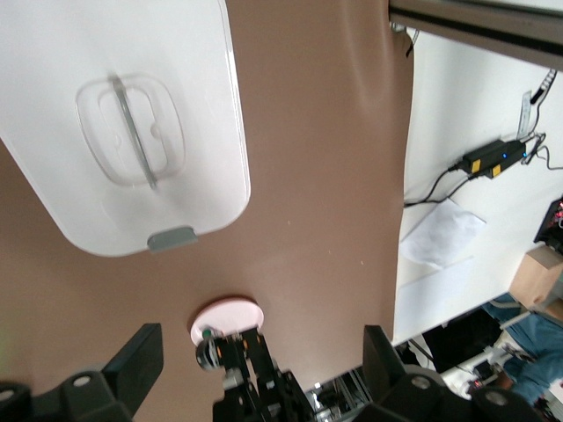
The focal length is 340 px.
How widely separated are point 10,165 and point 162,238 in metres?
0.246

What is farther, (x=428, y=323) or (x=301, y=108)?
(x=428, y=323)

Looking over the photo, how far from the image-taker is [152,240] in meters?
0.450

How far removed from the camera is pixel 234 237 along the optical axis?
0.706 meters

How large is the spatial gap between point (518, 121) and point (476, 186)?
0.184 meters

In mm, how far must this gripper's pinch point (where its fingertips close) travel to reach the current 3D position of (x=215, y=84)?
289

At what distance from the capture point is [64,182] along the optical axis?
14.58 inches

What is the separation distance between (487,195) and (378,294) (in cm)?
42.2

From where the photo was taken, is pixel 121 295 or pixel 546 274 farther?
pixel 546 274

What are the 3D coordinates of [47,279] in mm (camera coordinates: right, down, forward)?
(-424, 116, 606)

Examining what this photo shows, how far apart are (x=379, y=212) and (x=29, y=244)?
704mm

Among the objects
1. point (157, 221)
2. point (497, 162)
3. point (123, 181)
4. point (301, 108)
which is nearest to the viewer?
point (123, 181)

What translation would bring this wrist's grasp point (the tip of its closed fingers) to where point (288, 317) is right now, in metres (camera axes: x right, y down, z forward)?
(0.021, 0.225, 0.784)

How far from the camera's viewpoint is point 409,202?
0.849 m

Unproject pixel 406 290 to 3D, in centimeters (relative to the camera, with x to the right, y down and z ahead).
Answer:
(40.2, 24.9, 111.7)

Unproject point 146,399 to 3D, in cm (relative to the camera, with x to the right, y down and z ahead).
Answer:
(-38.4, 51.5, 94.1)

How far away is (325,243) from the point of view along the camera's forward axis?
0.819 meters

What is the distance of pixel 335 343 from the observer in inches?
44.97

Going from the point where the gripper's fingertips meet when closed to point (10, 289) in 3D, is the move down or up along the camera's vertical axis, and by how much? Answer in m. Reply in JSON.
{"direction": "down", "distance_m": 0.069}

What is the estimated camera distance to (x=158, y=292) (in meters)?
0.722

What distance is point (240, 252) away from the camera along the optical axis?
739 mm

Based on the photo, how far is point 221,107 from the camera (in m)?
0.379

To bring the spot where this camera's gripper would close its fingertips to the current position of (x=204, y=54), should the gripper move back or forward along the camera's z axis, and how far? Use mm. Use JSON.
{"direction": "forward", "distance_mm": 176}

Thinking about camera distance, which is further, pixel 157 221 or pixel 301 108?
pixel 301 108

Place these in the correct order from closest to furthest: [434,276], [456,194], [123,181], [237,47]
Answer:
[123,181]
[237,47]
[456,194]
[434,276]

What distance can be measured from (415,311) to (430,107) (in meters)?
0.810

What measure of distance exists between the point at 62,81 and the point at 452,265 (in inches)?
45.48
